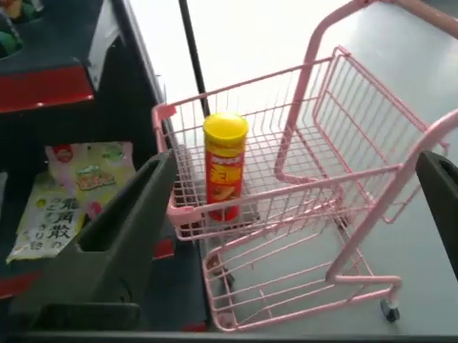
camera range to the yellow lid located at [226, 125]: 49.5 centimeters.
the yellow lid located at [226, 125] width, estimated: 6.7 centimeters.
